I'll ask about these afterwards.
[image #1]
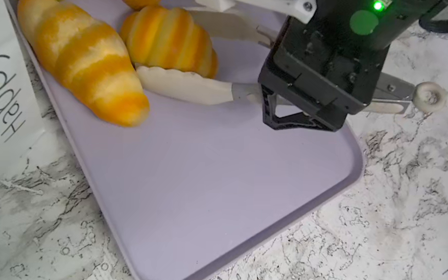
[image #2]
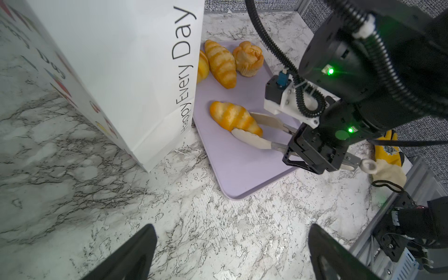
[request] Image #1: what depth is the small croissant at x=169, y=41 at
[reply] ~30.2 cm.
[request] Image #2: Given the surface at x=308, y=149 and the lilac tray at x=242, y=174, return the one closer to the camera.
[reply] The surface at x=308, y=149.
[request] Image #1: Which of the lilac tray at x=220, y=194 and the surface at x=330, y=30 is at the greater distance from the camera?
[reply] The lilac tray at x=220, y=194.
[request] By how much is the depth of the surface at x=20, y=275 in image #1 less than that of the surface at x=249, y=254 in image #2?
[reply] 4.8 cm.
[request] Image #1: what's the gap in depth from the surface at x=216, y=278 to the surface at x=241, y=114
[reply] ~6.8 cm.
